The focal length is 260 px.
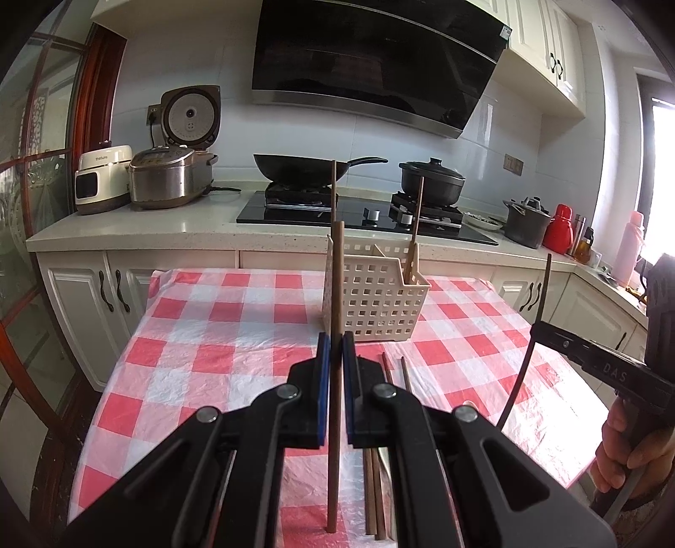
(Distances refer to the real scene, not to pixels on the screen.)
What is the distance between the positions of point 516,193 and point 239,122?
154.3cm

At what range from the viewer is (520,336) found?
1.471 ft

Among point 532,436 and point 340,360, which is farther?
point 532,436

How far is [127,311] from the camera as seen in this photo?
54.8 cm

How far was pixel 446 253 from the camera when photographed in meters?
0.62

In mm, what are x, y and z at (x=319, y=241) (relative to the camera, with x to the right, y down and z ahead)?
(-36, -77, 549)

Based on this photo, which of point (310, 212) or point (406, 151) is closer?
point (310, 212)

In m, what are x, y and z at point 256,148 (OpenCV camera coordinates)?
(-0.330, -0.531, 0.945)

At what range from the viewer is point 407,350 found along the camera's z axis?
391 millimetres

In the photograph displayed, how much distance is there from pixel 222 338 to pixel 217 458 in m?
0.34

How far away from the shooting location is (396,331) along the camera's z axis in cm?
40.0

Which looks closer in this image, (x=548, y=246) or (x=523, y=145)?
(x=548, y=246)

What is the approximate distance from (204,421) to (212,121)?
103.6 cm

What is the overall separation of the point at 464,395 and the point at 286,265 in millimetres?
441

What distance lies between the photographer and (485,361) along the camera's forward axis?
0.38 m

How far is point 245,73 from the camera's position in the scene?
77.1 centimetres

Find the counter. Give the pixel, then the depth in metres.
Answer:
(211,232), 0.502 metres

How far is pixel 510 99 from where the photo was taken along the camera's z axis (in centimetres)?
97.0

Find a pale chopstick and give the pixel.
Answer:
(336, 295)
